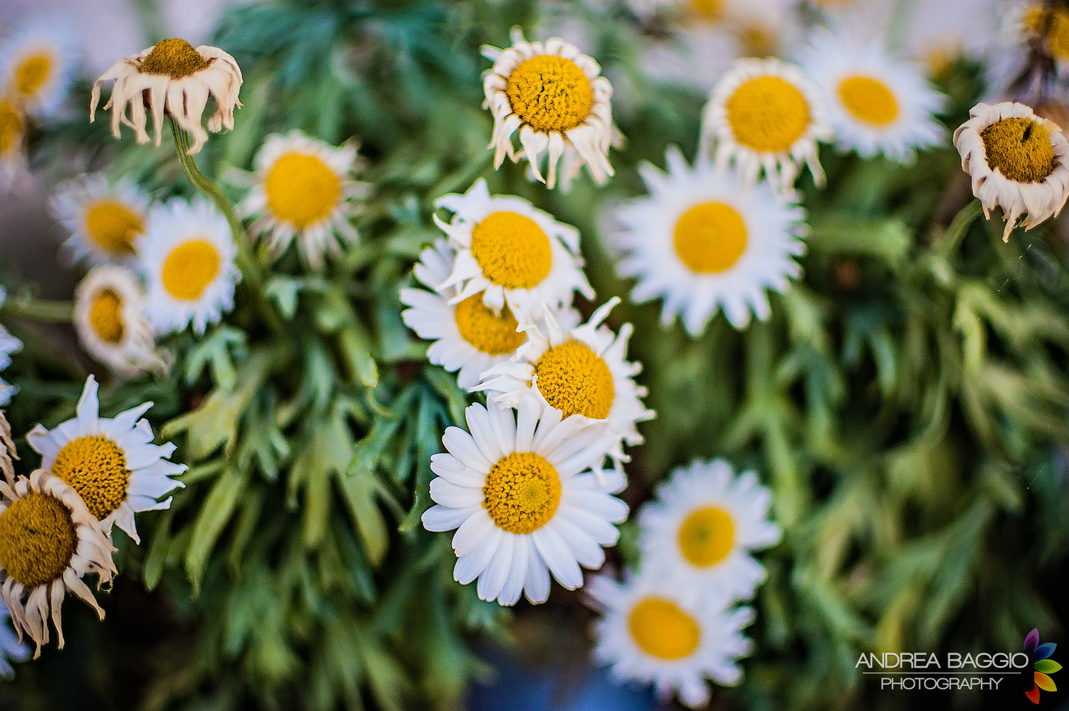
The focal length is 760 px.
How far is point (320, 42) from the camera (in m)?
0.22
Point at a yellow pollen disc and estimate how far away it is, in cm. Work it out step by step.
Position in the image: (549, 93)
Opposite edges: (508, 80), (592, 105)
Apparent size = sqrt((592 - 508)**2 + (105 - 80)**2) = 88 px
Actual size ~ 1.7 cm
Distance = focal length * actual size / apparent size = 760 * 1.7 / 88 = 14.7 cm
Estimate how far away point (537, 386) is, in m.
0.14
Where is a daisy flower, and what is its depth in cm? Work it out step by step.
Position in the image: (523, 500)
Opposite edges: (497, 404), (544, 601)
Apparent size = sqrt((544 - 497)**2 + (601 - 404)**2) = 203 px
Actual size ~ 3.7 cm
Distance = focal length * actual size / apparent size = 760 * 3.7 / 203 = 13.9 cm
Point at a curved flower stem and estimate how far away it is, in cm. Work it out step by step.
Position in the image: (234, 226)
Opposite edges: (168, 117), (283, 330)
Apparent size = sqrt((283 - 168)**2 + (330 - 117)**2) = 242 px
Actual size ~ 5.1 cm
Distance = focal length * actual size / apparent size = 760 * 5.1 / 242 = 16.0 cm
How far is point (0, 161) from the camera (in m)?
0.22
